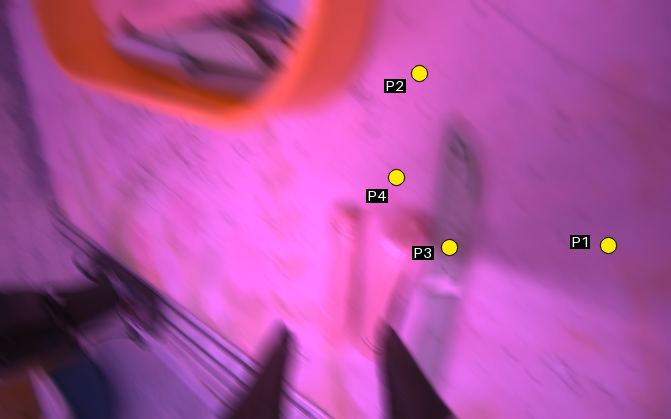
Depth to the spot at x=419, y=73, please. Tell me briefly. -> Depth: 11.8cm.
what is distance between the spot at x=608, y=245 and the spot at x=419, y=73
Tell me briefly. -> About 10.8cm.
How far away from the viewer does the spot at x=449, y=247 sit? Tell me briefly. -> 12.4cm.
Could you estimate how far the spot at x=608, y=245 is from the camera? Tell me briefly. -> Roughly 9.8cm from the viewpoint.
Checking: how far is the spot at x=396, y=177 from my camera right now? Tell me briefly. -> 13.6cm, roughly.
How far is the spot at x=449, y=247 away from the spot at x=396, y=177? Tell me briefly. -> roughly 4.5cm
